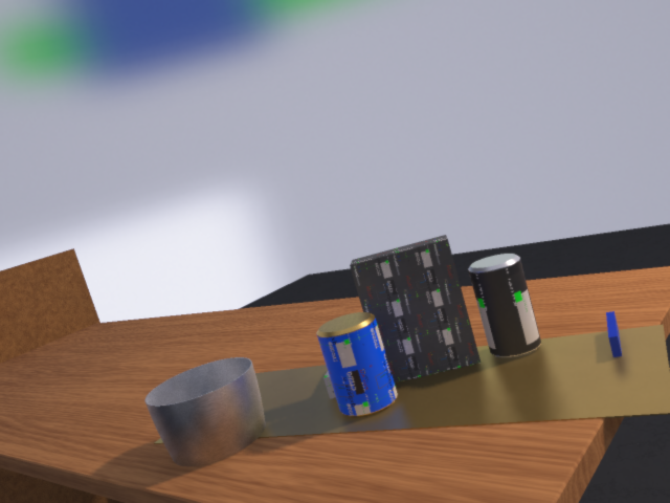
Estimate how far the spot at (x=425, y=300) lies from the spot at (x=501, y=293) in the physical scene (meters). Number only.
0.09
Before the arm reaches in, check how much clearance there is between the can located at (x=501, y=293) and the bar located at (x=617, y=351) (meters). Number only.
0.08
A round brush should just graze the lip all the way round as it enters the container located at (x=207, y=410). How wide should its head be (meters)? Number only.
0.14
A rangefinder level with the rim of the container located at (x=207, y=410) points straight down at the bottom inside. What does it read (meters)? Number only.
0.08
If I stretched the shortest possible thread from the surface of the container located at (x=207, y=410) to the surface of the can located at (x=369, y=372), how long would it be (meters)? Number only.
0.09
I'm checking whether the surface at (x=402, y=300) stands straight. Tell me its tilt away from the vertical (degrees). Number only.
0
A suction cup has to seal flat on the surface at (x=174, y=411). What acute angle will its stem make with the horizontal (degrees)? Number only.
2
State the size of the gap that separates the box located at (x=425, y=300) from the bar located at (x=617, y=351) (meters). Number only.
0.16
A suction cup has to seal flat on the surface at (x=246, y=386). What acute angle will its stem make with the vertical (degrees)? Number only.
88
